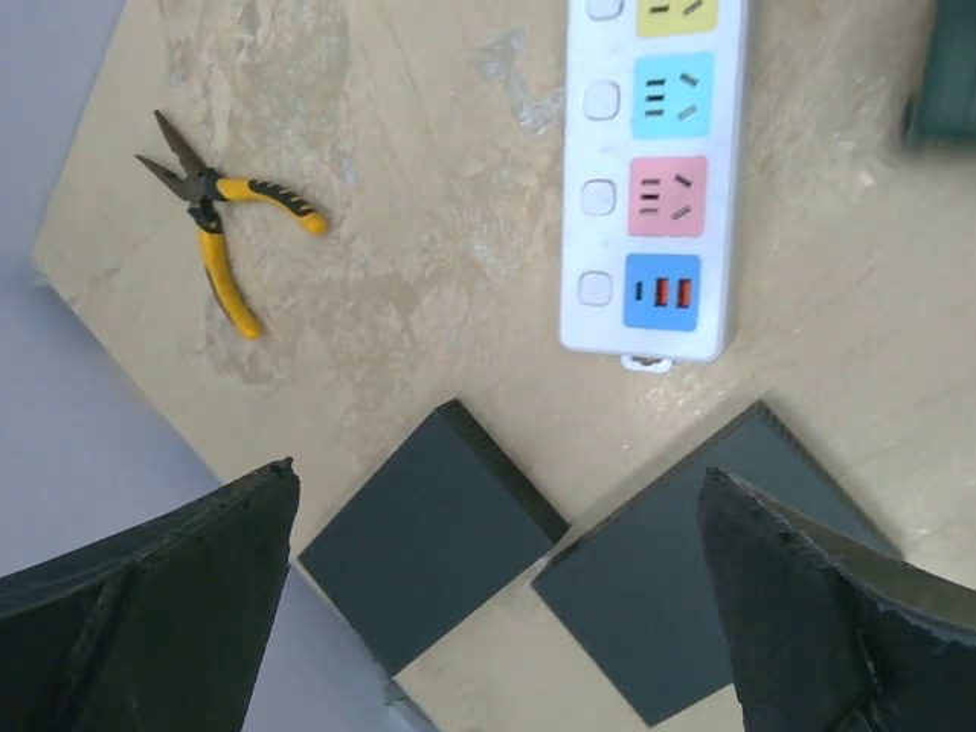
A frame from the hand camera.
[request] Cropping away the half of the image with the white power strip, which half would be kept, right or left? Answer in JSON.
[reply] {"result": "left"}
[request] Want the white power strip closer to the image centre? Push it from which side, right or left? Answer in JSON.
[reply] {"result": "right"}
